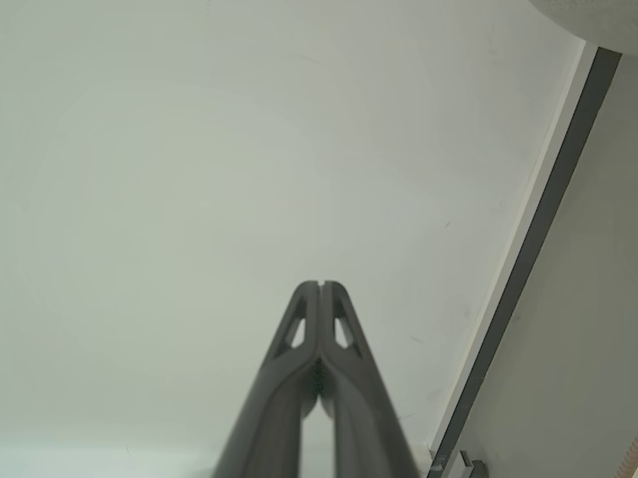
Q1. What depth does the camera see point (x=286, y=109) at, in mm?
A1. 648mm

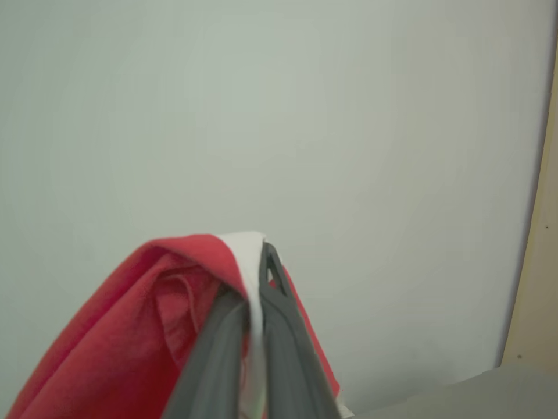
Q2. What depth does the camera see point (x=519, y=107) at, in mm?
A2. 847mm

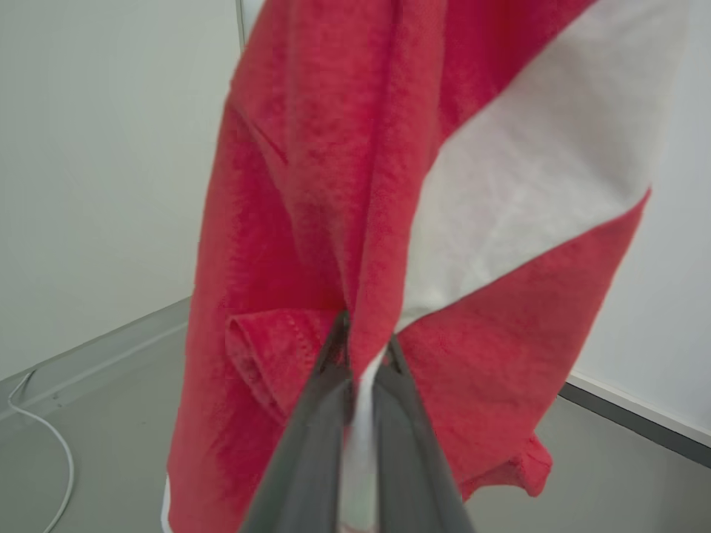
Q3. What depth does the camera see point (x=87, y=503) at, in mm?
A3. 471mm

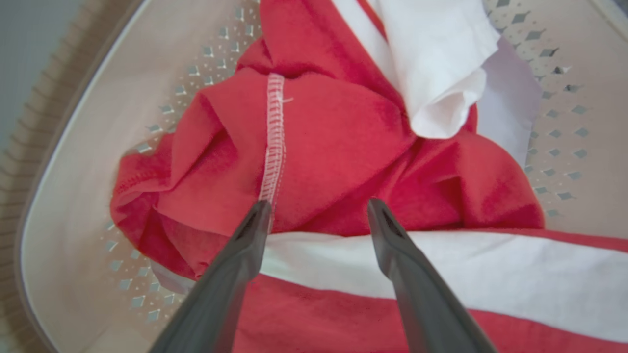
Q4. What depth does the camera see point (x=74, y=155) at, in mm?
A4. 109mm

